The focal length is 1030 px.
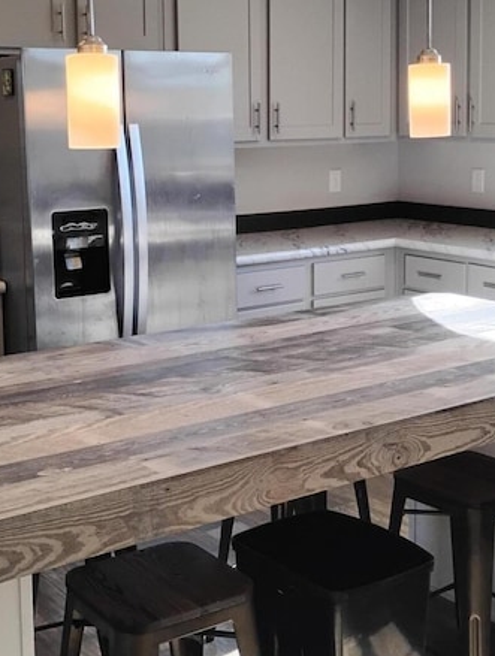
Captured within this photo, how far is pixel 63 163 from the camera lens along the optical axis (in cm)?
358

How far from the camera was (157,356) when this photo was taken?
7.89 ft

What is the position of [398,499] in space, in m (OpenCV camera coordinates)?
(0.39, 0.44, 2.71)

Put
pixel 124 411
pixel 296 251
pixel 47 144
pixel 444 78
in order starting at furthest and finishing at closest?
pixel 296 251 → pixel 47 144 → pixel 444 78 → pixel 124 411

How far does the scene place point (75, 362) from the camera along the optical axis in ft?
7.73

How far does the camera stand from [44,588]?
3305 mm

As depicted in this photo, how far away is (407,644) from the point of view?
226cm

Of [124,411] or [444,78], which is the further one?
[444,78]

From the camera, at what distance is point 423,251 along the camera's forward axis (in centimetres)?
474

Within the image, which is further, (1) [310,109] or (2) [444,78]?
(1) [310,109]

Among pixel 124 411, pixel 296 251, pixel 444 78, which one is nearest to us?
pixel 124 411

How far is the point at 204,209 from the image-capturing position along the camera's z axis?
3.99 m

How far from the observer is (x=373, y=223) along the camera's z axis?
5.48 meters

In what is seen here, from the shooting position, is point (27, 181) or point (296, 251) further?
point (296, 251)

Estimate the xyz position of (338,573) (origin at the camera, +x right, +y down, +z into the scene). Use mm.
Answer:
(191, 509, 2203)

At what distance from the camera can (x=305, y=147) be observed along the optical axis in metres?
5.16

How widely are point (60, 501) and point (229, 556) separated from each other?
6.32 feet

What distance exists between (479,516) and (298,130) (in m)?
2.70

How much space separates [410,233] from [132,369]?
304cm

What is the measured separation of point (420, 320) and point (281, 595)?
2.82 ft

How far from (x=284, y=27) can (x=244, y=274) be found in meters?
1.18

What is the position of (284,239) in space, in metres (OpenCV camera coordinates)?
(0.18, -0.42, 4.84)

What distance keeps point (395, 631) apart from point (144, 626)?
62 centimetres
